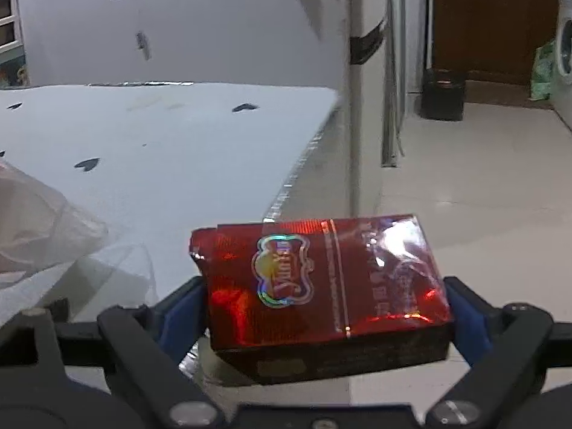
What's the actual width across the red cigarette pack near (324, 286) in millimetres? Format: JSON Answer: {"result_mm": 68}
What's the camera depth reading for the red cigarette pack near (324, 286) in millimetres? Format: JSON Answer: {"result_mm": 124}
